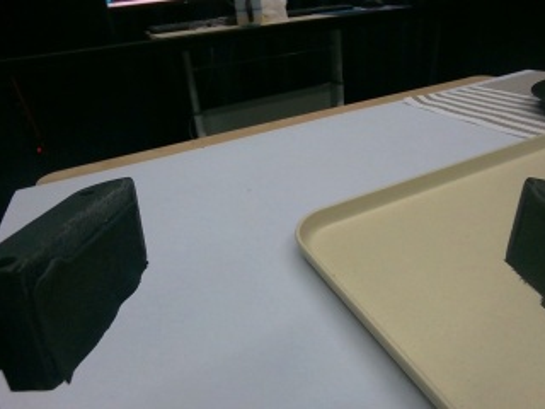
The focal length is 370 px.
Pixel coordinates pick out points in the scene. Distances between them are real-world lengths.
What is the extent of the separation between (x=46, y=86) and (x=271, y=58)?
3.304 feet

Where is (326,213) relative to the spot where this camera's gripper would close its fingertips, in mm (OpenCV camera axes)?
(27, 12, 167)

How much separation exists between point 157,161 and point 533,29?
3.215ft

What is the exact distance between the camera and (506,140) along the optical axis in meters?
0.38

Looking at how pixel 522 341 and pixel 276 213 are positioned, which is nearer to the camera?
pixel 522 341

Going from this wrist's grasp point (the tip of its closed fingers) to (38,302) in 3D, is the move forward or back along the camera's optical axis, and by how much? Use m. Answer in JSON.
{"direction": "back", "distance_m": 0.044}

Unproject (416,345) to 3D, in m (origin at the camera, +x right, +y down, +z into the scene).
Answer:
(0.071, 0.069, 0.176)

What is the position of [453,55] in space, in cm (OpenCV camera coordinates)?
(63.4, -52.2, 124.4)

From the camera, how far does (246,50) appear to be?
6.076 ft

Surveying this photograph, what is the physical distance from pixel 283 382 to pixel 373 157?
0.883 feet

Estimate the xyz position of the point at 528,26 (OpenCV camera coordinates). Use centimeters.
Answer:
(65.5, -45.6, 89.1)

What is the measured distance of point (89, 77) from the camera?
160.4 centimetres

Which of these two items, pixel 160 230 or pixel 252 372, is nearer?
pixel 252 372

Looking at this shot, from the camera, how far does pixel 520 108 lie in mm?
463

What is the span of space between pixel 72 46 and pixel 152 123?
435 mm

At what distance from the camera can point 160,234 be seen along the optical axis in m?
0.30

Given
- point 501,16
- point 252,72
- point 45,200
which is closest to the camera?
point 45,200

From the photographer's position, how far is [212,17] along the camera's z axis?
145.9 centimetres

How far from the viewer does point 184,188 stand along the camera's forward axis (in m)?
0.37

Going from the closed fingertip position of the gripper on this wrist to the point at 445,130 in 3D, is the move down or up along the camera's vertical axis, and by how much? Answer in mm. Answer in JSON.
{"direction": "up", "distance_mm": 84}

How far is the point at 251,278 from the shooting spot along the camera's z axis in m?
0.24

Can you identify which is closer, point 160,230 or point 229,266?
point 229,266

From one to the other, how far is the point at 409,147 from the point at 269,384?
1.007 ft

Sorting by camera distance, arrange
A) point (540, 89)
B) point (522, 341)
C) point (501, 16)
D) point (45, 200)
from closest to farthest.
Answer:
point (522, 341) < point (45, 200) < point (540, 89) < point (501, 16)

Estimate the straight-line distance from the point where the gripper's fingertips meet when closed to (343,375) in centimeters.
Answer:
10.9

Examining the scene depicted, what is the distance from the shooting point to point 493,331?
17.5cm

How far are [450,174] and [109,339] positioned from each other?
0.28m
